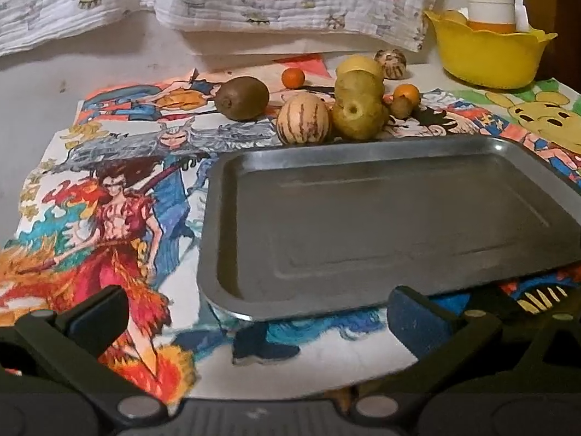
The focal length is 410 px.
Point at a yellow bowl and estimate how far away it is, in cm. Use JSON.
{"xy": [504, 62], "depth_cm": 48.7}
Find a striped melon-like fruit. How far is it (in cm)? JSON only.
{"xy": [304, 118], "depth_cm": 36.4}
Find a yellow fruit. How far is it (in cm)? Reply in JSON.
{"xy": [356, 59], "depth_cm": 51.2}
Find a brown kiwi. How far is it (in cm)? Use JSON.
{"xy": [243, 98], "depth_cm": 44.2}
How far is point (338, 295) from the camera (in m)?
0.205
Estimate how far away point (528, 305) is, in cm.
19.6
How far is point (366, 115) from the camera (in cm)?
36.1
